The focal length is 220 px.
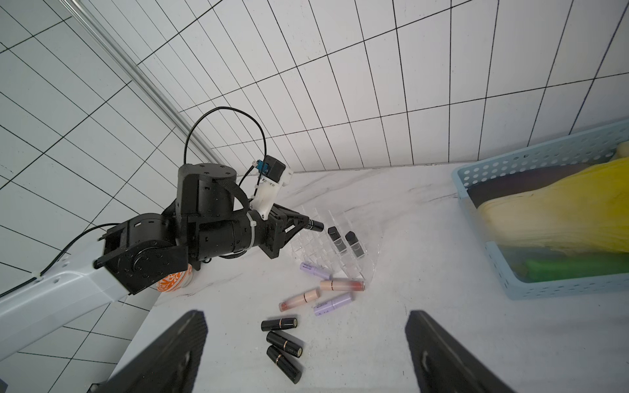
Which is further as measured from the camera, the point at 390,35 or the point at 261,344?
the point at 261,344

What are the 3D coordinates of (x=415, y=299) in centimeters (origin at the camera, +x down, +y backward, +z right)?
(17.2, -39.2, 19.6)

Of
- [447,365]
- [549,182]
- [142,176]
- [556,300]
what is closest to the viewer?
[447,365]

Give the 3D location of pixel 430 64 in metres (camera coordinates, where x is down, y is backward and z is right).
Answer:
(-0.233, -0.415, 0.236)

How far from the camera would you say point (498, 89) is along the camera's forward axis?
0.394 metres

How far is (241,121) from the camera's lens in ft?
2.302

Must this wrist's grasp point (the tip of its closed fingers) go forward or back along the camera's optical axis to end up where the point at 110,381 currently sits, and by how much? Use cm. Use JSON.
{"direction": "back", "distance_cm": 3.5}

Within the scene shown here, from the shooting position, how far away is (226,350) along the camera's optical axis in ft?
1.636

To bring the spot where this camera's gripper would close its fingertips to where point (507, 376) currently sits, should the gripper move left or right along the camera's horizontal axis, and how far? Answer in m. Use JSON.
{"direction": "right", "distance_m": 0.271}

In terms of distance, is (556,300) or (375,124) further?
(375,124)

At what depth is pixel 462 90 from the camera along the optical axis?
1.381 ft

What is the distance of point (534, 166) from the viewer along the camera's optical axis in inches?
15.42

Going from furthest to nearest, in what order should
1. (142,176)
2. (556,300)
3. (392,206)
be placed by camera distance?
(142,176), (392,206), (556,300)

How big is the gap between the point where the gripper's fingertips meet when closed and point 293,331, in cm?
41.9

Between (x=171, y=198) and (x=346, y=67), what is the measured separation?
71.7cm

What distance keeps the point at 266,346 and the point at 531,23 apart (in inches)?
27.03

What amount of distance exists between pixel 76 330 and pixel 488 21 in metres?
1.101

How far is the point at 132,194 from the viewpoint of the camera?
70.1 cm

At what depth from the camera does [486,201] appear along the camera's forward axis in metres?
0.375

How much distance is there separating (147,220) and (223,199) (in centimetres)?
9.1

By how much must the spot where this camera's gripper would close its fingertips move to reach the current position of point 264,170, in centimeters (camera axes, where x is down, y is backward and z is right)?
(-8.4, -20.4, -5.6)

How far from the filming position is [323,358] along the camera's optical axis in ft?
1.323

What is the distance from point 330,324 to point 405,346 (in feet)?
0.441

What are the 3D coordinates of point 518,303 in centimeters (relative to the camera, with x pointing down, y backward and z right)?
(14.9, -33.0, 32.2)

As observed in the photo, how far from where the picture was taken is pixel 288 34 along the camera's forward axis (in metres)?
0.453

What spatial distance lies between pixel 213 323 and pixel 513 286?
0.604m

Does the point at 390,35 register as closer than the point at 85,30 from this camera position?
Yes
